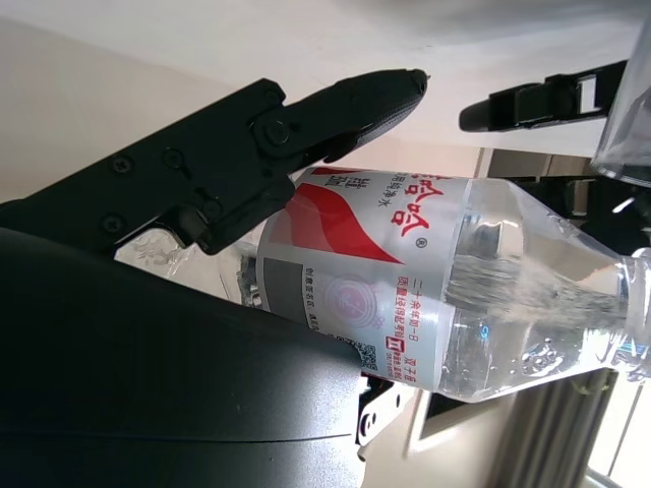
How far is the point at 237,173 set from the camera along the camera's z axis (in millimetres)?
82

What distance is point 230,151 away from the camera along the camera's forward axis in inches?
3.21

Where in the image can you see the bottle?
(427, 275)

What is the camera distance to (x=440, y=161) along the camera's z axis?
1.056 m

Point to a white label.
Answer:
[356, 270]

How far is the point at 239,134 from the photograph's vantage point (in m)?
0.083

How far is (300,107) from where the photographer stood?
0.089m

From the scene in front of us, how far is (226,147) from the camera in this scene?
0.267 ft
